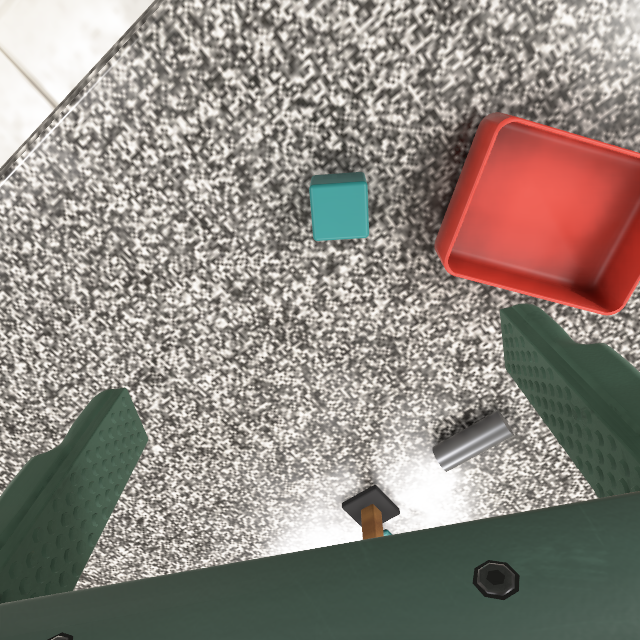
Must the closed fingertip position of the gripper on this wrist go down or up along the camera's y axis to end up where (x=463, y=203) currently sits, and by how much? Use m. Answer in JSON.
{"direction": "up", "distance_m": 0.097}

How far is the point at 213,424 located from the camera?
0.486 meters

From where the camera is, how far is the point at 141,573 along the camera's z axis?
58.5 centimetres

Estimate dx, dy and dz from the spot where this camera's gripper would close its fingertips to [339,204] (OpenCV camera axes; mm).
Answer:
(15, -96, 197)

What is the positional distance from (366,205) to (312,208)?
3.7 centimetres

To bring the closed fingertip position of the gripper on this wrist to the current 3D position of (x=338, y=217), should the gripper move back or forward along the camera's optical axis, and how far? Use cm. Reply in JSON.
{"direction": "forward", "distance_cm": 20.1}

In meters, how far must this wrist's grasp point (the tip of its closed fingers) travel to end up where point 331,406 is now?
0.328

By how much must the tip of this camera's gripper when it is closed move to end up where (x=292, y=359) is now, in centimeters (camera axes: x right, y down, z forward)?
(-2.3, 1.8, 30.0)

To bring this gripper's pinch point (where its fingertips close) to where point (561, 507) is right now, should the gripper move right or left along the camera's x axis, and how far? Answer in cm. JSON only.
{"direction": "right", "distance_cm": 3.0}

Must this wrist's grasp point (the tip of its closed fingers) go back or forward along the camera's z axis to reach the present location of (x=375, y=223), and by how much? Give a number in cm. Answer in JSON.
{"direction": "forward", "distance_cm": 24.3}

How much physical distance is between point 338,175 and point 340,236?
0.047 meters

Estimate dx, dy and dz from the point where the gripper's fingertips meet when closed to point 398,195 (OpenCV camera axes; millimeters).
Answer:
(61, -111, 233)

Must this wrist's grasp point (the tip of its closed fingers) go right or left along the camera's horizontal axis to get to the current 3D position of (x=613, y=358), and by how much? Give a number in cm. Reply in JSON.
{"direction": "right", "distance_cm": 6.4}

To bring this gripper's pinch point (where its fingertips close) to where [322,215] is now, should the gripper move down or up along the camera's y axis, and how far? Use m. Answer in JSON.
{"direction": "up", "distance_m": 0.090}

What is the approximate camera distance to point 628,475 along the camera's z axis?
0.281ft

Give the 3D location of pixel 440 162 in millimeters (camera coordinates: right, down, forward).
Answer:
(89, -116, 373)

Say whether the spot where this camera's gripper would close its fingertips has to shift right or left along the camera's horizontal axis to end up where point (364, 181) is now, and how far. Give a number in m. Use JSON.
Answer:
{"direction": "right", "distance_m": 0.032}

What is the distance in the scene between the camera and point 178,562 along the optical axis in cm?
57.5

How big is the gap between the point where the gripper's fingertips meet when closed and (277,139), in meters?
0.265
